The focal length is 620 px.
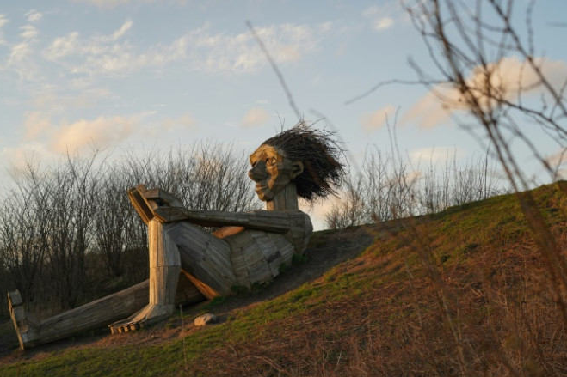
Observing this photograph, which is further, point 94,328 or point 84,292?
point 84,292

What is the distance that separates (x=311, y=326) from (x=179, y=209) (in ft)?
12.0

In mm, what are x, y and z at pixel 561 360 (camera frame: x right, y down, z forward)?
(2007, 1243, 4446)

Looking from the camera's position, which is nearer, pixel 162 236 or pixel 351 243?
pixel 162 236

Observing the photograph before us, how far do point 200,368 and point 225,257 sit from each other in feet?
13.0

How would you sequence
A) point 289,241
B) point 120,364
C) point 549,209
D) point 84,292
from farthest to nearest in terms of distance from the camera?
point 84,292, point 289,241, point 549,209, point 120,364

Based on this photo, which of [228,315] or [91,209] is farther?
[91,209]

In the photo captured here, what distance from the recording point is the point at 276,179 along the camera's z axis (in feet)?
39.2

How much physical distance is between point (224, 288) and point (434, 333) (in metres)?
6.84

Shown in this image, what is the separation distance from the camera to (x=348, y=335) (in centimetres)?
709

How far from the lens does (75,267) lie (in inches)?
620

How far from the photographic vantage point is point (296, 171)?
12.1 metres

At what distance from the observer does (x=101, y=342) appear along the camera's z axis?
9540mm

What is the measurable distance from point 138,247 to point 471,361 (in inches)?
511

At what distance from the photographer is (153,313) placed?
9742mm

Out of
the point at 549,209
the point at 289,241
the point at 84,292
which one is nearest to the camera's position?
the point at 549,209

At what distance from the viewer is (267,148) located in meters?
12.2

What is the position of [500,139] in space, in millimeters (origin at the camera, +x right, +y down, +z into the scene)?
(648, -147, 1843)

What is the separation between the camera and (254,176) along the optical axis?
12.0m

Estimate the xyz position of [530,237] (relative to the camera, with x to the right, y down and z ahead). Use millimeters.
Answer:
(3456, 687, 8624)

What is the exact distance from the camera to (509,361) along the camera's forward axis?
12.2 ft

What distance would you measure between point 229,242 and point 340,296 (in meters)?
3.02

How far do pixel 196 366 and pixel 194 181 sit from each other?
1045cm
